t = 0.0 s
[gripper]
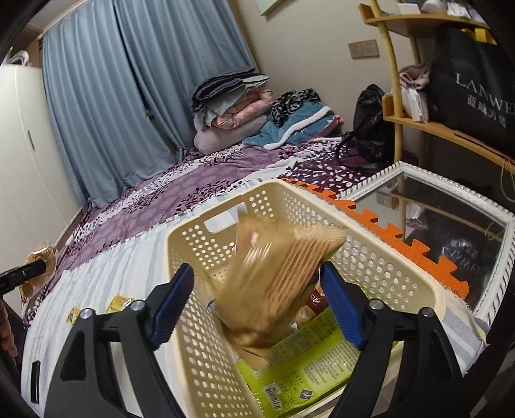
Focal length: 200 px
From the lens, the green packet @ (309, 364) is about 0.13 metres away.
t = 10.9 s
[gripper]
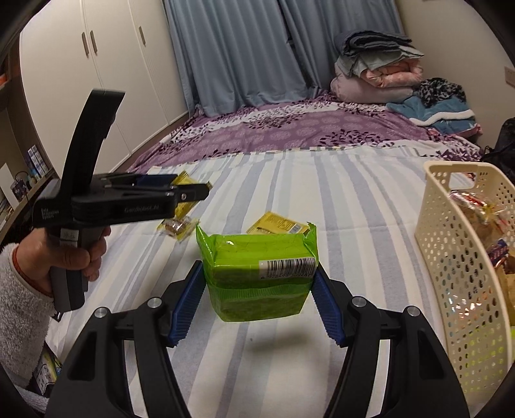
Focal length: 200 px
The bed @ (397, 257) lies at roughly 0.20 metres from the camera.
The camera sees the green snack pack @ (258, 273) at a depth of 0.09 metres.
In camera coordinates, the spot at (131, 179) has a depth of 0.19 metres.
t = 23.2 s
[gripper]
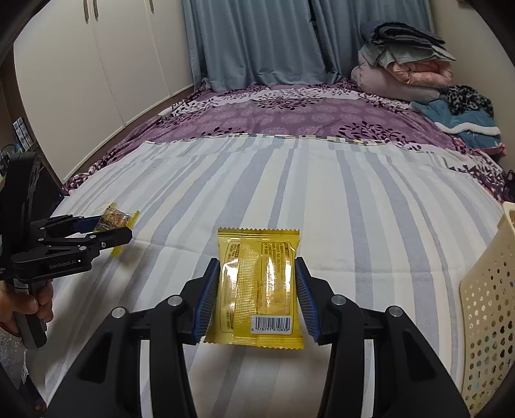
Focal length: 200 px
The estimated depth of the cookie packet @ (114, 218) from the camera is 0.19 metres.
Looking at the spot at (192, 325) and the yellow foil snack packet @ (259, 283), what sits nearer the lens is the spot at (192, 325).
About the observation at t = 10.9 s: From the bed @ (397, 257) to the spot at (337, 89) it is 1.32 metres.
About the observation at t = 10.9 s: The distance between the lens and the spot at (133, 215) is 0.12 metres.
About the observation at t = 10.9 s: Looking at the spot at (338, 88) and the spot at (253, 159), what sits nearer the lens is the spot at (253, 159).
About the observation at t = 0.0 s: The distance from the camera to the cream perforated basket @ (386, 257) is 0.14 metres.
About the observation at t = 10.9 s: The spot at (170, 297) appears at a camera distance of 0.08 metres.
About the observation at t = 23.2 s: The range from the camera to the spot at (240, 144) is 0.55 metres.
